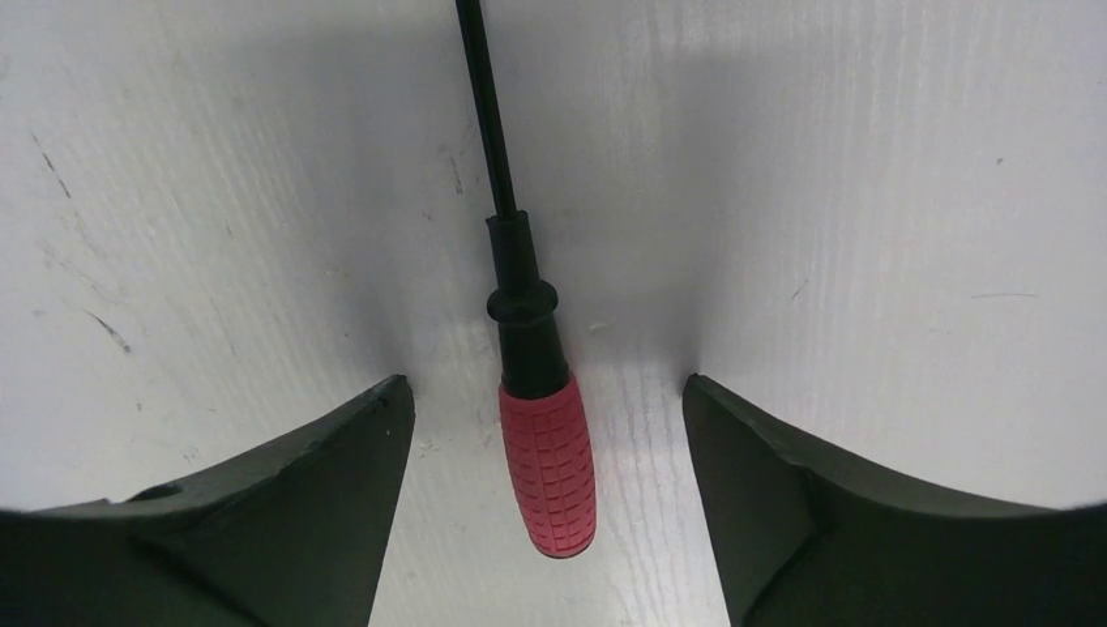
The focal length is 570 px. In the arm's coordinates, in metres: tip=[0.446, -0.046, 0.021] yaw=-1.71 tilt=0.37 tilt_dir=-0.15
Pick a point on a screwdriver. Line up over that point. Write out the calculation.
Screwdriver: pixel (543, 421)
Going straight down, the gripper lands at: (549, 386)
Offset right in the image ≈ -0.001 m
Offset up in the image ≈ 0.001 m
Image right, in the arm's axes = (cos(yaw), sin(yaw)) = (cos(-1.71), sin(-1.71)) = (-0.139, -0.990)
Image up, in the arm's axes = (-sin(yaw), cos(yaw)) = (0.990, -0.139)
Move = offset right * image right + offset up * image up = -0.001 * (-0.139, -0.990) + 0.001 * (0.990, -0.139) = (0.001, 0.001) m
Target = tip + move = (0.446, -0.046) + (0.001, 0.001) = (0.447, -0.045) m
Distance to move = sqrt(0.001^2 + 0.001^2) = 0.001 m
Already lined up (within 0.02 m)? 0.001 < 0.02, so yes
